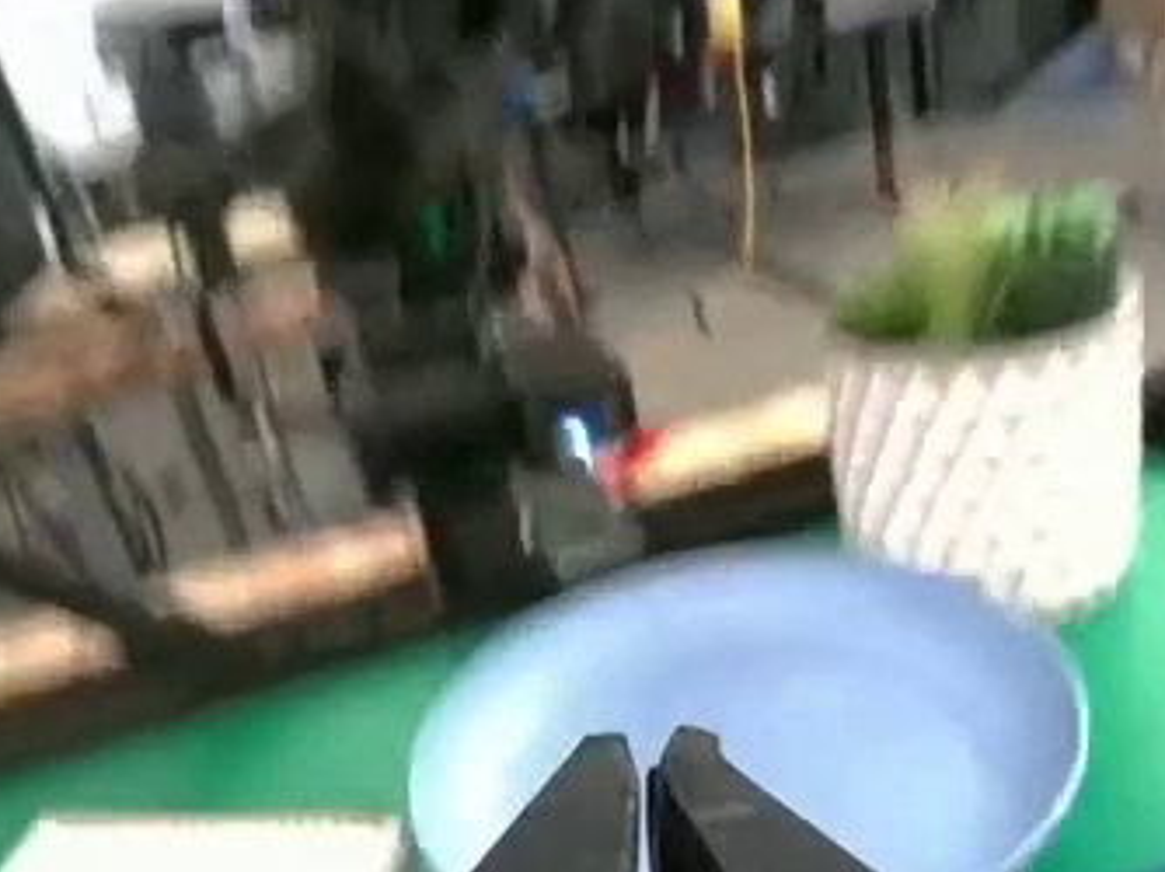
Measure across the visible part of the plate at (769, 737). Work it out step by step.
True span ≈ 24.8 cm
Edge pixels: (429, 712), (1088, 739)
Apparent span = √((1088 − 429)² + (739 − 712)²) = 660 px
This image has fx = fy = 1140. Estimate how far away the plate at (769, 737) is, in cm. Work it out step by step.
Depth = focal length × true span / apparent span = 1140 × 24.8 / 660 = 42.8 cm
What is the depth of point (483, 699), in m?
0.481
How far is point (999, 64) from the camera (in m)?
4.713
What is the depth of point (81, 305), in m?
1.614
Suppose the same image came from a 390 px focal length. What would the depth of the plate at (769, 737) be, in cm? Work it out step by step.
Depth = focal length × true span / apparent span = 390 × 24.8 / 660 = 14.7 cm
